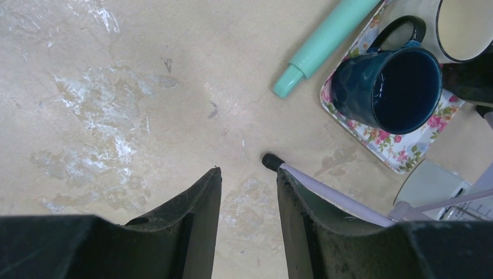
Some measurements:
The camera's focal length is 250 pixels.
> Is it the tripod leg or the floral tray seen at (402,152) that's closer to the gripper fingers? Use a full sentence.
Out of the tripod leg and the floral tray, the TCP is closer to the tripod leg.
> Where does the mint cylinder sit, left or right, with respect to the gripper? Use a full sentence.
Aligning the TCP with the mint cylinder requires a shift to the right.
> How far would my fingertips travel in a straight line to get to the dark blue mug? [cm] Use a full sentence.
The distance separating the dark blue mug from the fingertips is 26.7 centimeters.
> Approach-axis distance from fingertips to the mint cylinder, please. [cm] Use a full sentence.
To be level with the mint cylinder, the gripper must still advance 18.8 centimeters.
